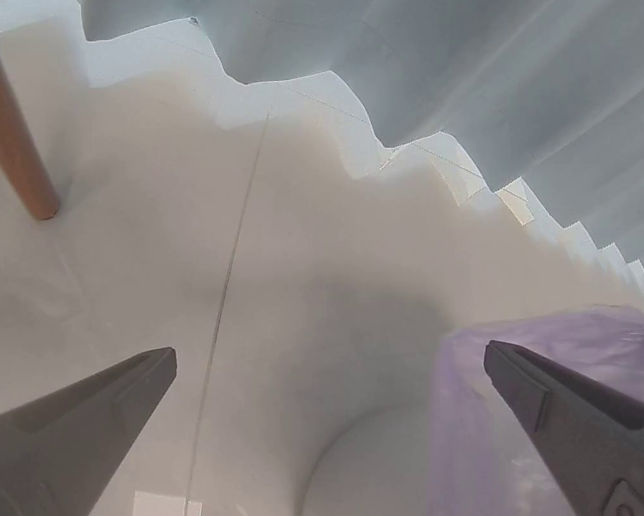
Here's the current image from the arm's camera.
Q1. From the camera, how far is the spot at [407, 276]?
A1. around 14.9 inches

Q2. Distance of the spot at [407, 276] relative to the spot at [186, 330]?
A2. around 9.5 inches

Q3. whether the spot at [419, 372] is farther from the viewer than the spot at [282, 360]
(Y/N)
A3. Y

Q4. What is the distance between the spot at [419, 372] and the spot at [321, 129], measured point to point?
A4. around 12.1 inches

